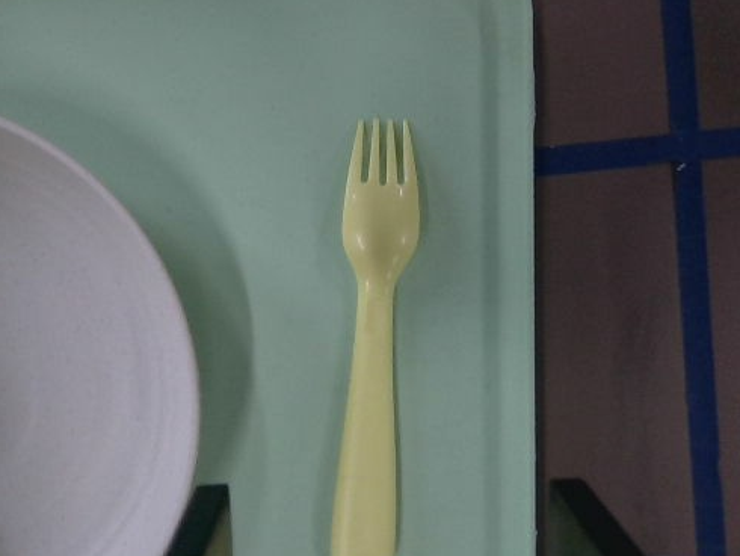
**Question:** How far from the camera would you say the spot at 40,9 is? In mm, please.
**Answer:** Close to 234 mm.

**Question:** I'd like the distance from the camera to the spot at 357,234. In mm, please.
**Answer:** Roughly 232 mm from the viewpoint.

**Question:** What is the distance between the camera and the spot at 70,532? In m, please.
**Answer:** It's 0.242 m away.

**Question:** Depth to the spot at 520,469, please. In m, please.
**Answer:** Estimated at 0.241 m.

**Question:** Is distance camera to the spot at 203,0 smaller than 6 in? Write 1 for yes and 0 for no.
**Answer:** 0

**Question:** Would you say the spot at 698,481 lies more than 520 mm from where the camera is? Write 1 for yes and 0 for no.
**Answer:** 0

